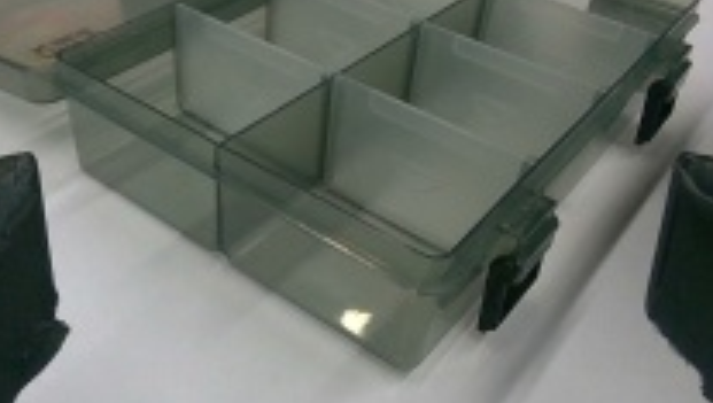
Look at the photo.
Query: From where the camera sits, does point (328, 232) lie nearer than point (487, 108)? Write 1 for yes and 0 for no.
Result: 1
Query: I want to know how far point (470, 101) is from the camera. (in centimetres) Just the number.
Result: 25.2
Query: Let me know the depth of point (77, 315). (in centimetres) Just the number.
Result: 19.0
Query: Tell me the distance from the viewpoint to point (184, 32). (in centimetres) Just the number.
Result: 24.4
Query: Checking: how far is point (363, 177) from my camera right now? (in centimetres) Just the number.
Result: 22.7
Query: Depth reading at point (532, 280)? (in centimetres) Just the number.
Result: 20.7
